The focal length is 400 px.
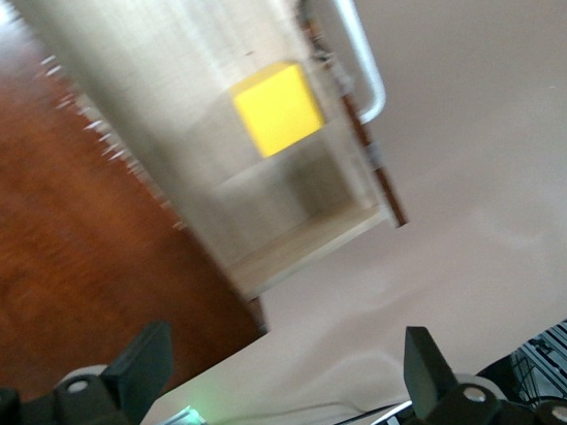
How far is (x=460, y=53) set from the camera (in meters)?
0.46

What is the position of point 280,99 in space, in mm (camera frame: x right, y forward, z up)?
(-2, 271, 76)

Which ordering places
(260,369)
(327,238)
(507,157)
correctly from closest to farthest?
1. (327,238)
2. (507,157)
3. (260,369)

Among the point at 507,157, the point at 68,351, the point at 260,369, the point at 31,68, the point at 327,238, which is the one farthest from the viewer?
the point at 260,369

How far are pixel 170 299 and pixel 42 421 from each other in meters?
0.17

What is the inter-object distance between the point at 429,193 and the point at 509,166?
0.406 ft

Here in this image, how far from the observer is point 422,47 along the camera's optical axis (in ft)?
1.47

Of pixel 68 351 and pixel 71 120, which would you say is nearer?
pixel 71 120

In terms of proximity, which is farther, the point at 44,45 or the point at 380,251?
the point at 380,251

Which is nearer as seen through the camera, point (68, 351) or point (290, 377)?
point (68, 351)

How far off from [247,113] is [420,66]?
0.922 feet

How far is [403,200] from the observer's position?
529mm

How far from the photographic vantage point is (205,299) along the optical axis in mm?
285

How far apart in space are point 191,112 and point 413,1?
278 mm

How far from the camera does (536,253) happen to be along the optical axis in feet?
2.05

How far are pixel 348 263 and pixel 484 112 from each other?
0.26 metres

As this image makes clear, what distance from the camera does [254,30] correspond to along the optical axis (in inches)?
12.39

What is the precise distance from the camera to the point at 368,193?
1.057 feet

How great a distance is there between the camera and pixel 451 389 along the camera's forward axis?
106 millimetres

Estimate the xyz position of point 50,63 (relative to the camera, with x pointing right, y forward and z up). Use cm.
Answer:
(-11.9, 20.7, 7.6)

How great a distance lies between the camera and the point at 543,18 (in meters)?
0.46

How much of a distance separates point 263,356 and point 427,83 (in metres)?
0.43

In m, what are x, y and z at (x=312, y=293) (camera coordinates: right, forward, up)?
(0.041, 0.563, -0.114)
